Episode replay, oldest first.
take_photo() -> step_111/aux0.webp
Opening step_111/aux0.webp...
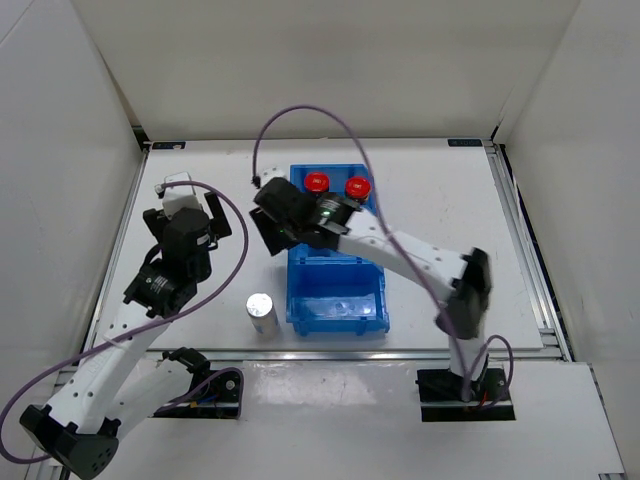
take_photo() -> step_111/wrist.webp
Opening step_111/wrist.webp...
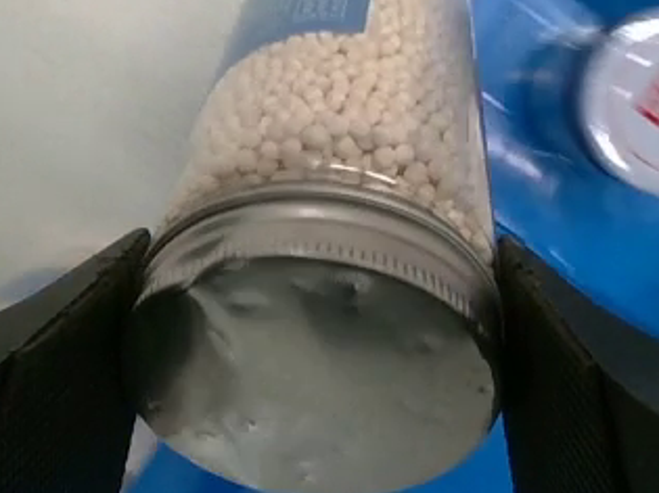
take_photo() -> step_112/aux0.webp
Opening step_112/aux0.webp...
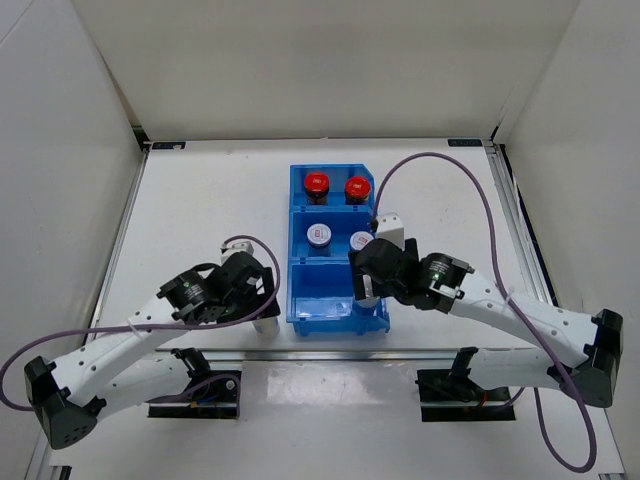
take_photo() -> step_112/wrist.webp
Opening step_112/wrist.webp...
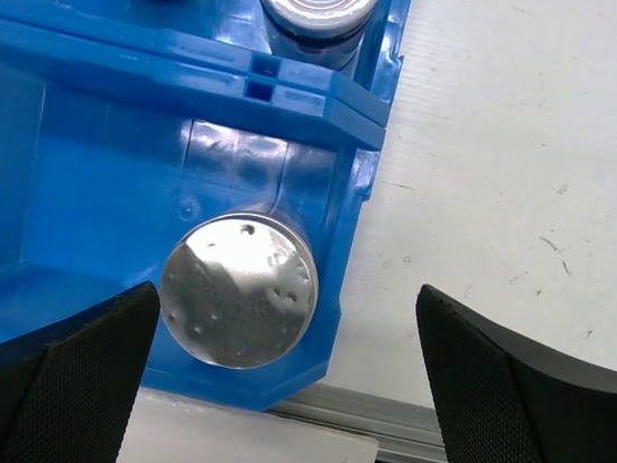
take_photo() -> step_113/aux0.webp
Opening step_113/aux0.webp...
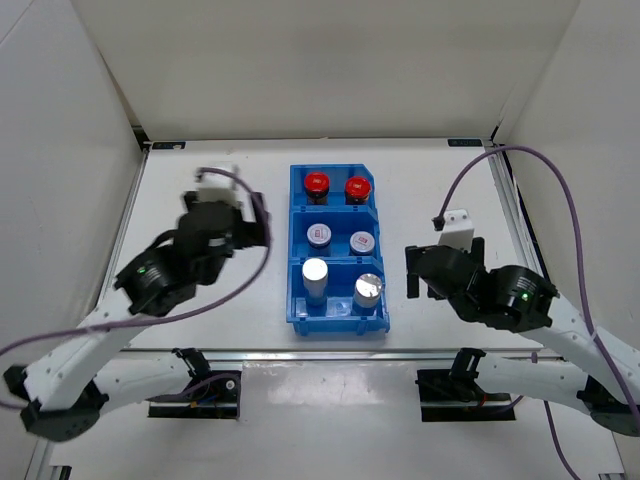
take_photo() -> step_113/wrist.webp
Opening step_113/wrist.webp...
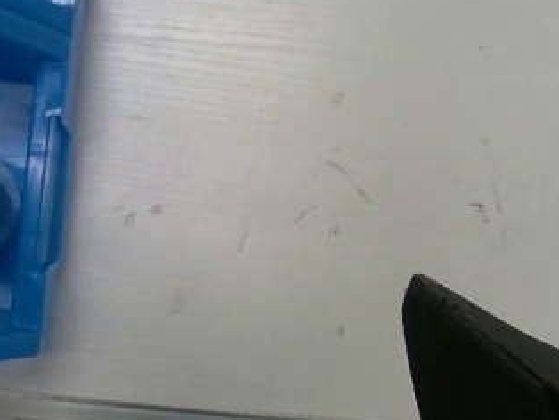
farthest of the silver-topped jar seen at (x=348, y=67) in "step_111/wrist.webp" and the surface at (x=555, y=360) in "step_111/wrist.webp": the silver-topped jar seen at (x=348, y=67) in "step_111/wrist.webp"
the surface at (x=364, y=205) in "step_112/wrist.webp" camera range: 31 centimeters
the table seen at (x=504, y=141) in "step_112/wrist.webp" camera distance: 30 centimeters
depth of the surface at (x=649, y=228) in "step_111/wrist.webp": 36 centimeters
